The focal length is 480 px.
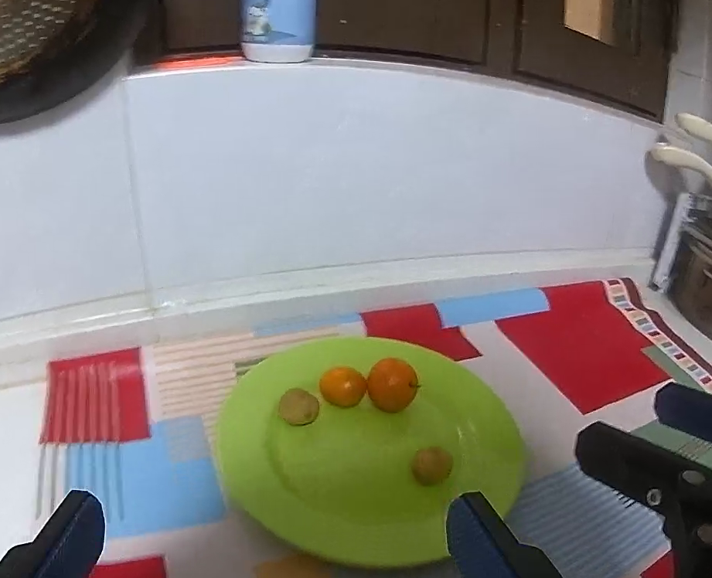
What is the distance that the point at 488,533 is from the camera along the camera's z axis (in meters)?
0.09

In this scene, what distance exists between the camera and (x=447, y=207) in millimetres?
466

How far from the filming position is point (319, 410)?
346 mm

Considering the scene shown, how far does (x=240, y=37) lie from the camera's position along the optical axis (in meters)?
0.37

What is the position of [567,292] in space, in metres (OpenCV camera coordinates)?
(0.265, -0.004, 0.556)

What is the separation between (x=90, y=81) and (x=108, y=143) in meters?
0.05

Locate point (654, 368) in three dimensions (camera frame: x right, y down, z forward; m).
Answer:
(0.346, 0.072, 0.462)

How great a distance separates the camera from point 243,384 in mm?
342

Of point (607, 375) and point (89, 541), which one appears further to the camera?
point (607, 375)

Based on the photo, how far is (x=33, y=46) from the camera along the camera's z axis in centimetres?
22.2

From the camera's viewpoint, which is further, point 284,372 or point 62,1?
point 284,372

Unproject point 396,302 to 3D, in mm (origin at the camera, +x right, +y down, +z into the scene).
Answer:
(40, 13, 470)

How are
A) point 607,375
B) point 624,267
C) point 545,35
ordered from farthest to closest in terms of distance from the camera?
1. point 624,267
2. point 545,35
3. point 607,375

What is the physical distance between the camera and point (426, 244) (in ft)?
1.56

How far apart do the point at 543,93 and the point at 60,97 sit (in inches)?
17.69

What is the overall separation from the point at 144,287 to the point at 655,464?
379 mm

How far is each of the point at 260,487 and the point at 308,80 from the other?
0.991 feet

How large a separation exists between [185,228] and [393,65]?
0.24 metres

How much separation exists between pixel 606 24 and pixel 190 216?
60.9cm

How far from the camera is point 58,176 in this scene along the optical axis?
0.994 ft

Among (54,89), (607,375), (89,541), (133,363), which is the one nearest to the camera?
(89,541)

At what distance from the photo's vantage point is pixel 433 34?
442 millimetres

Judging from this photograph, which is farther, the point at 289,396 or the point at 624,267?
the point at 624,267
